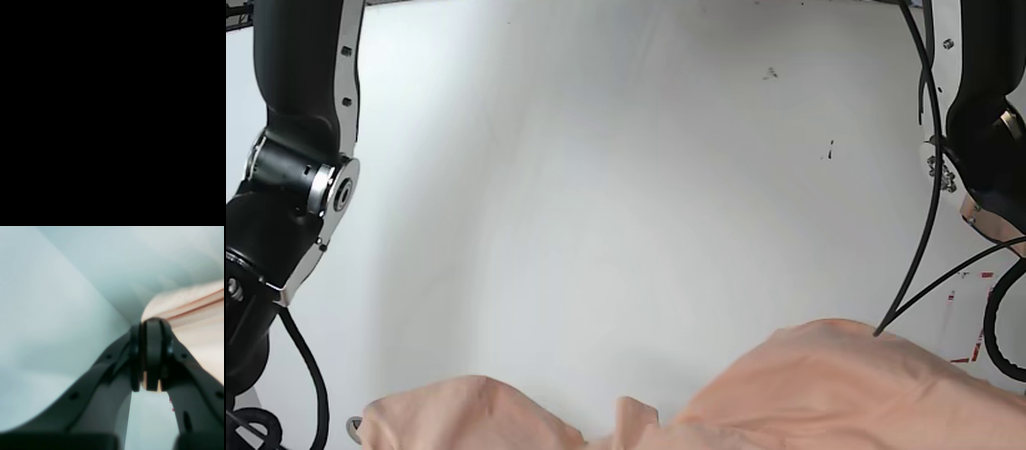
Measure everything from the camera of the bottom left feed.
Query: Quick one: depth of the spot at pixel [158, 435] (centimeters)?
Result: 46.2 cm
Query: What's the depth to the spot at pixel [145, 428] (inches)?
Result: 19.6 in
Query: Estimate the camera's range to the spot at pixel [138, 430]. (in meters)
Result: 0.508 m
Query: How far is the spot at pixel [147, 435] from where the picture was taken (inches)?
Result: 18.9 in
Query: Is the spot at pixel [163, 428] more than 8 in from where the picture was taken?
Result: yes
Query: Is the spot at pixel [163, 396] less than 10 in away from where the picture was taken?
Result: no
